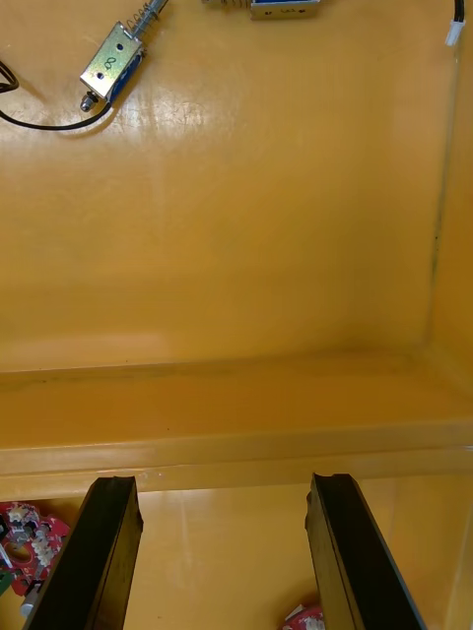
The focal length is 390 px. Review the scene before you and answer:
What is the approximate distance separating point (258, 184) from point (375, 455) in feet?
0.475

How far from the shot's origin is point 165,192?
0.202 metres

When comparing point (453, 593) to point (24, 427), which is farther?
point (453, 593)

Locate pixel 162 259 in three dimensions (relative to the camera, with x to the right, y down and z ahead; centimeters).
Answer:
(-3.6, -2.5, 21.3)

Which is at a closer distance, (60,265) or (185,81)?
(185,81)

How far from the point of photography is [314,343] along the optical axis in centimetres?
23.1

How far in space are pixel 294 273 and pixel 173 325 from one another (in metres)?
0.075

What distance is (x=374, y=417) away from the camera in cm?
17.8

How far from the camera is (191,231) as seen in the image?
0.685 feet

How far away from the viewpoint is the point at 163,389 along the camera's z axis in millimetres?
210

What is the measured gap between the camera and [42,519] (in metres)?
0.253

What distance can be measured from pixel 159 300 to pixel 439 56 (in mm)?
188

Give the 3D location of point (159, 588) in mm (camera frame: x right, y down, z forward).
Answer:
(-52, 215, 290)

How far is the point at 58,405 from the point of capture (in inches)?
7.87

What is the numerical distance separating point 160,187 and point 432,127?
0.468 feet

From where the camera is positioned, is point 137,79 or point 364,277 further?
point 364,277

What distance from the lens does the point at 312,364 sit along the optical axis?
0.740 feet

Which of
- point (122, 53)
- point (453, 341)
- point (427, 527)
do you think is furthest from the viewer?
point (427, 527)

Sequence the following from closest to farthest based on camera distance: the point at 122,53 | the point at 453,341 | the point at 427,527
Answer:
the point at 122,53, the point at 453,341, the point at 427,527

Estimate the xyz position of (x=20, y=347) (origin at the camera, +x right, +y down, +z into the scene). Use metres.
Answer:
(-0.122, 0.025, 0.226)

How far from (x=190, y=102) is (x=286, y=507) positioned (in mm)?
261

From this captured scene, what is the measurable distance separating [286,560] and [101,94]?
0.322 meters

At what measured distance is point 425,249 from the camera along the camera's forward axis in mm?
215
